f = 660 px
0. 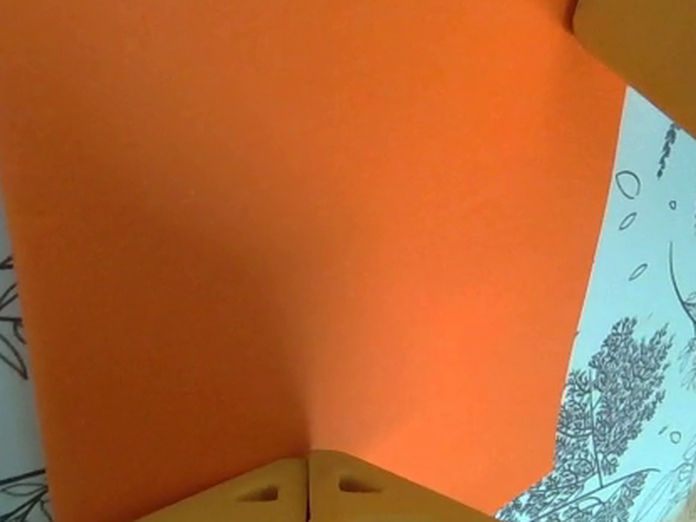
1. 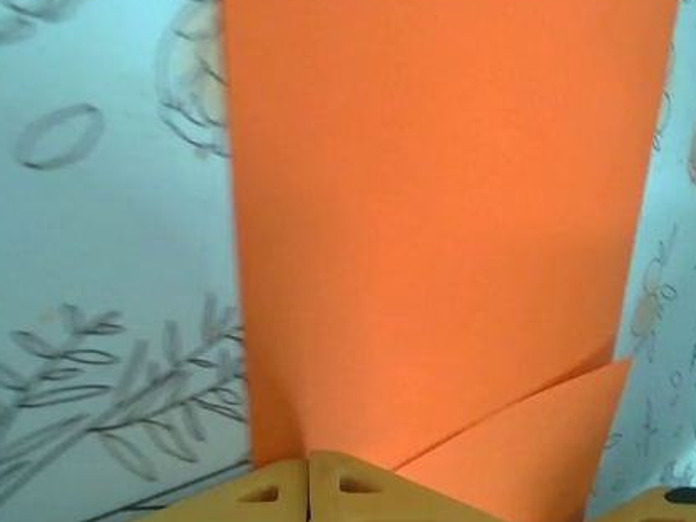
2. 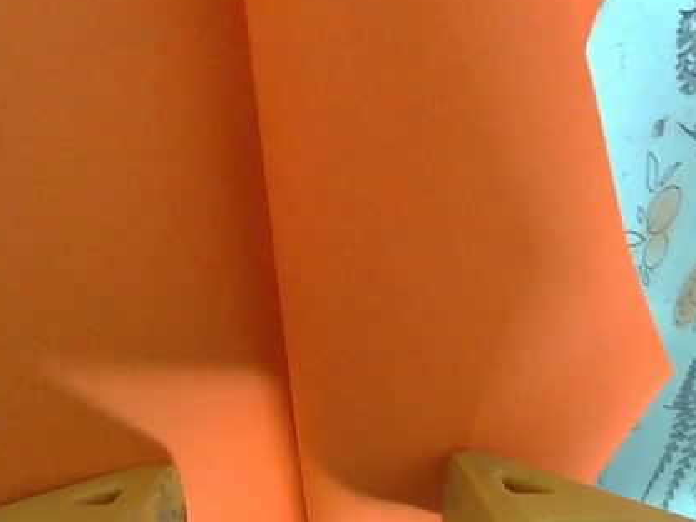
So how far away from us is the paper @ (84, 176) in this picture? 7.0 centimeters.
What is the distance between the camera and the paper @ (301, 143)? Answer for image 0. The depth is 7.3 centimeters.
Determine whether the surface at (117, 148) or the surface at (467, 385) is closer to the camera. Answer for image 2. It looks like the surface at (117, 148) is nearer.
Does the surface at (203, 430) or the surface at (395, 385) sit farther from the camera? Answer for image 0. That would be the surface at (395, 385).
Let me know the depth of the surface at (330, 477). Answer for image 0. I'd estimate 8.3 centimeters.
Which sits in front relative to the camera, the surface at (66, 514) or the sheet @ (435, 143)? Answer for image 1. The surface at (66, 514), it seems.
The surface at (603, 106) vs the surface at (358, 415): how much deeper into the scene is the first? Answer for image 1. 2.8 centimeters behind.
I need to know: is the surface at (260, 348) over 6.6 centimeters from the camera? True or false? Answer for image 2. True
